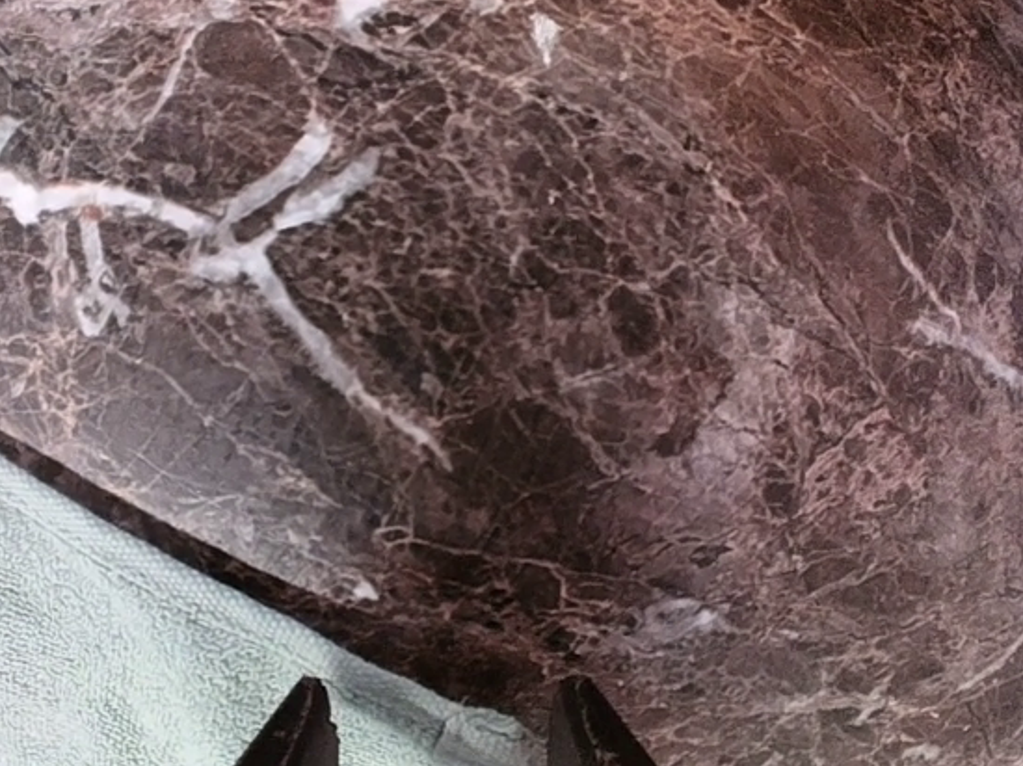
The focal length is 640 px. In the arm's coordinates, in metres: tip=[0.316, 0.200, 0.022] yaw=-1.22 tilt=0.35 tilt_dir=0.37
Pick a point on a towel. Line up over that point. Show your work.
Towel: pixel (62, 679)
Where the gripper would land: (443, 673)
Offset right in the picture ~ -0.081 m
Offset up in the picture ~ -0.011 m
Picture right, in the arm's axes = (cos(yaw), sin(yaw)) = (cos(-1.22), sin(-1.22)) = (0.344, -0.939)
Picture up, in the arm's axes = (-sin(yaw), cos(yaw)) = (0.939, 0.344)
Move = offset right * picture right + offset up * picture up = -0.081 * (0.344, -0.939) + (-0.011) * (0.939, 0.344) = (-0.038, 0.072) m
Target = tip + move = (0.316, 0.200) + (-0.038, 0.072) = (0.278, 0.272) m
Distance to move = sqrt((-0.038)**2 + 0.072**2) = 0.081 m
Already lined up (within 0.02 m)? 0.081 >= 0.02, so no
